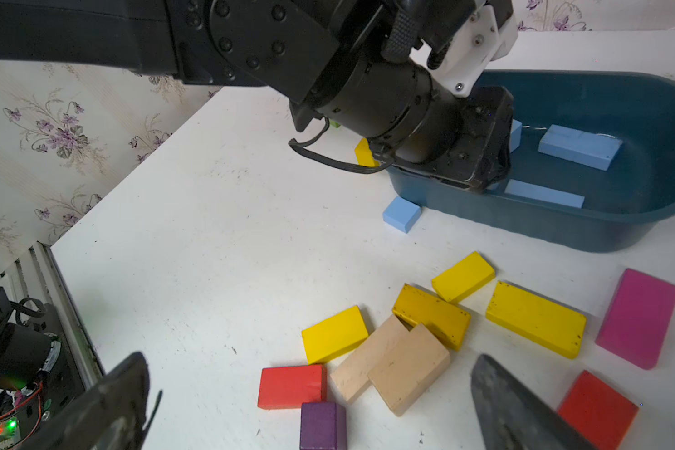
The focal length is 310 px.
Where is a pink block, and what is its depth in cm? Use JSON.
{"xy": [634, 327], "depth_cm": 21.6}
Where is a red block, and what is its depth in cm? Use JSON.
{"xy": [292, 385], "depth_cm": 27.0}
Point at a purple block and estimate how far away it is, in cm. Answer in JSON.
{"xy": [323, 416], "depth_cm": 23.8}
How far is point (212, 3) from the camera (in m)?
0.136
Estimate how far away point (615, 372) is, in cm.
21.6
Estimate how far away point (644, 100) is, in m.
0.303
